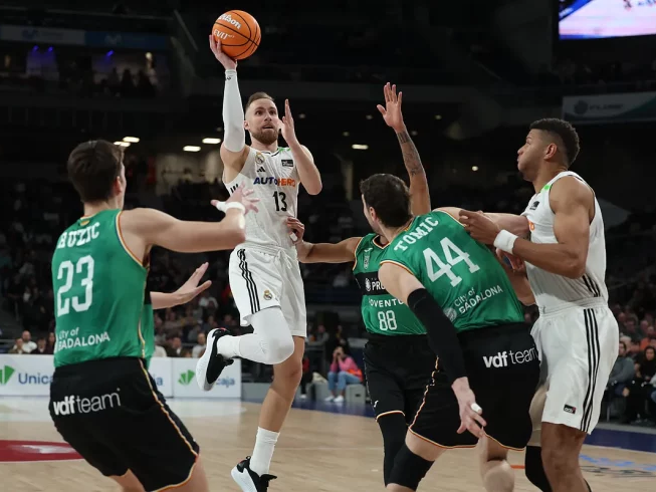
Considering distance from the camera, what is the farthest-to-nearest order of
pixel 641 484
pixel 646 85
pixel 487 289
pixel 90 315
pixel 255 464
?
pixel 646 85 → pixel 641 484 → pixel 255 464 → pixel 487 289 → pixel 90 315

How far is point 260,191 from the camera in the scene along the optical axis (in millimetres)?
6779

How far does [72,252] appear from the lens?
400cm

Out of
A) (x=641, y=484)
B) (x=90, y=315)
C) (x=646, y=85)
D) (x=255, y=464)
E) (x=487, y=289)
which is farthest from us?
(x=646, y=85)

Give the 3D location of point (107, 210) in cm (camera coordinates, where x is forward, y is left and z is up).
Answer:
(409, 93, 15)

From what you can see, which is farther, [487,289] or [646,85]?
[646,85]

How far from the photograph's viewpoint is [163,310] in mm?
23687

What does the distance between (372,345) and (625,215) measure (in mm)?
25510

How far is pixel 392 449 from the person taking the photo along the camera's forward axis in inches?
223

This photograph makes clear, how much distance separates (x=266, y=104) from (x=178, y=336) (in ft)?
48.8

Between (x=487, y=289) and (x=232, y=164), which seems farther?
(x=232, y=164)

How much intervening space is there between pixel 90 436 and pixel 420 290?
5.29ft

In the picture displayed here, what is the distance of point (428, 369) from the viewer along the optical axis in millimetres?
5994

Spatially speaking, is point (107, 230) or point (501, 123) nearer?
point (107, 230)

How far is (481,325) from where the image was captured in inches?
186

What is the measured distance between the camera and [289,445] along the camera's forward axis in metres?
11.1

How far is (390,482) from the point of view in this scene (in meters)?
4.84

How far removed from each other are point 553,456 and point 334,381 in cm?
1530

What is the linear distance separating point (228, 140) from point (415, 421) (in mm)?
2570

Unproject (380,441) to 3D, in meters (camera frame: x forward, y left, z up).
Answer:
(11.84, -0.64, -2.40)

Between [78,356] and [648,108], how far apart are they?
23.9 m

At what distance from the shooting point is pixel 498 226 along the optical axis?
16.0 ft

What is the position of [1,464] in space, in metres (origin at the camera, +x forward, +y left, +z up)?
(8.80, 2.98, -1.99)
